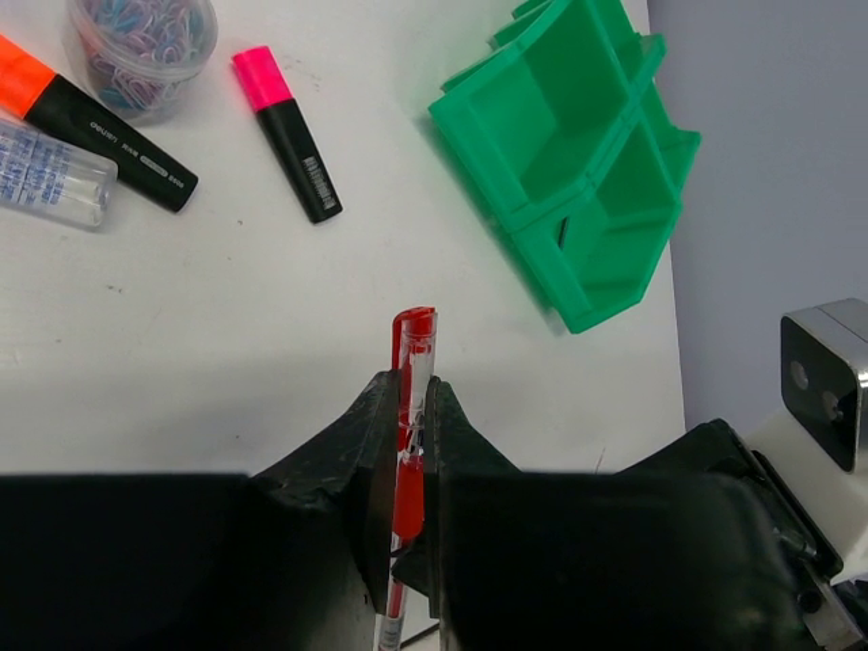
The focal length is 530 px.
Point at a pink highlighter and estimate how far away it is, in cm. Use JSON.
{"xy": [289, 132], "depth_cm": 31.3}
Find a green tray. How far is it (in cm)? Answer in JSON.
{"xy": [597, 292], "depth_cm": 50.0}
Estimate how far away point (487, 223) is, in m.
0.456
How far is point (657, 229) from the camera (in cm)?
52.1
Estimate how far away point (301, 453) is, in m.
0.091
